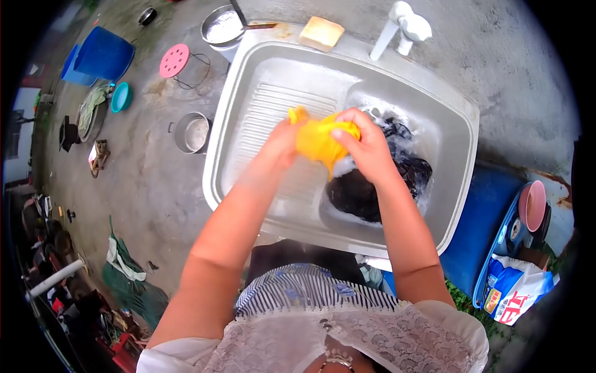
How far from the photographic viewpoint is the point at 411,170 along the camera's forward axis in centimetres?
62.0

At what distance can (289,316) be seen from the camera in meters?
0.21

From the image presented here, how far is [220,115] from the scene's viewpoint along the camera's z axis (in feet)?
1.45

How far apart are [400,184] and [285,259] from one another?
0.61 m

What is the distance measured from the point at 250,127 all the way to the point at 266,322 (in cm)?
46.1

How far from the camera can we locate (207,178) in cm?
46.7

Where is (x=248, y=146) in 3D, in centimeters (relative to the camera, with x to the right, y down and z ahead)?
(-12.8, -10.4, 50.8)

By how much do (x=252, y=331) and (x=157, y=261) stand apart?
2.08m

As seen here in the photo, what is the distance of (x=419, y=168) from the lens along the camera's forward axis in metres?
0.61

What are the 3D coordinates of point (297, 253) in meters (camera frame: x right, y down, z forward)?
(0.011, 0.284, 0.759)

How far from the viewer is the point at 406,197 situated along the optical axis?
0.29 m

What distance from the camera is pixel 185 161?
1.50 meters

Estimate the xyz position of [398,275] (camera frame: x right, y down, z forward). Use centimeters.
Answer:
(20.6, 18.0, 30.7)

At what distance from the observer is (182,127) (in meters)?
1.40

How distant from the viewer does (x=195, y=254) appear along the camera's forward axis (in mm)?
266
